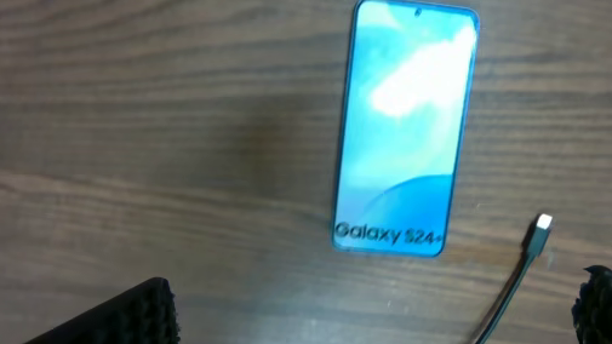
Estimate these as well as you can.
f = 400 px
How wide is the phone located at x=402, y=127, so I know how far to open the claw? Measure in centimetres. 8
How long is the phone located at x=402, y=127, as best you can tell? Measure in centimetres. 16
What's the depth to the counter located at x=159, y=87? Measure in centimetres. 24
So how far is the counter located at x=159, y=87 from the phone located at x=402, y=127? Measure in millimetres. 152
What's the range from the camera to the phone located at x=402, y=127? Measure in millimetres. 246
